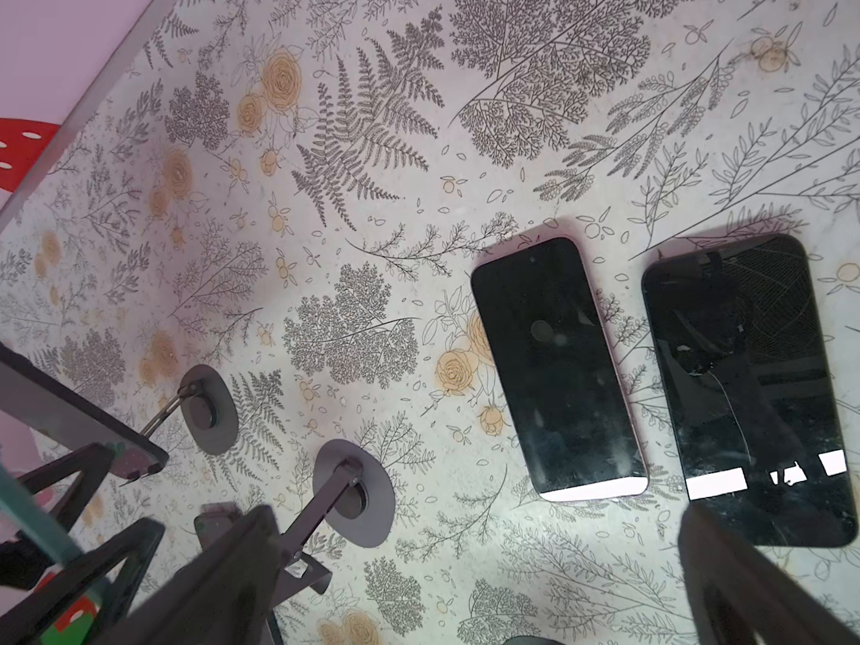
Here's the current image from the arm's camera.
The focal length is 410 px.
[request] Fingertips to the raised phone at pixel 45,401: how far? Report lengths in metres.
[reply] 0.365
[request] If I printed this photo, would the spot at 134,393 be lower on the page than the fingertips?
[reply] no
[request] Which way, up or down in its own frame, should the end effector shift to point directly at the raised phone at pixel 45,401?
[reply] down
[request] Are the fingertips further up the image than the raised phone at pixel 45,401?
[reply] no
